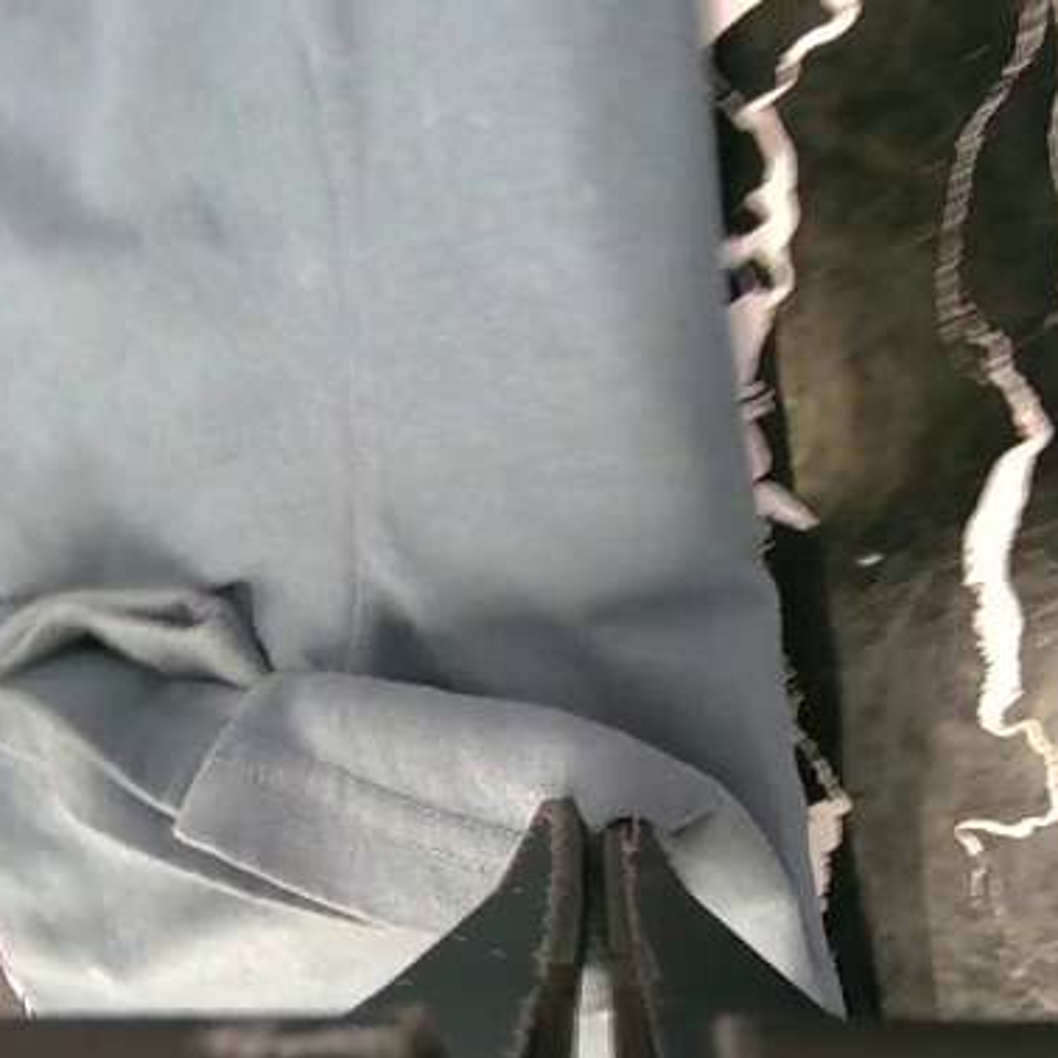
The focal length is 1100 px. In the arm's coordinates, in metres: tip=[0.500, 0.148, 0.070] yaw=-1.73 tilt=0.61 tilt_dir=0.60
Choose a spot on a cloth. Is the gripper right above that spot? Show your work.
Cloth: at (250, 362)
Where the gripper would land: (646, 767)
Error right in the picture ~ -0.093 m
Error up in the picture ~ 0.049 m
Picture right, in the arm's axes = (cos(yaw), sin(yaw)) = (cos(-1.73), sin(-1.73)) = (-0.159, -0.987)
Picture up, in the arm's axes = (-sin(yaw), cos(yaw)) = (0.987, -0.159)
Move = error right * picture right + error up * picture up = -0.093 * (-0.159, -0.987) + 0.049 * (0.987, -0.159) = (0.063, 0.084) m
Goal = tip + move = (0.500, 0.148) + (0.063, 0.084) = (0.563, 0.232) m
Distance to move = sqrt(0.063**2 + 0.084**2) = 0.105 m
Lined up (within 0.02 m)? 0.105 >= 0.02, so no
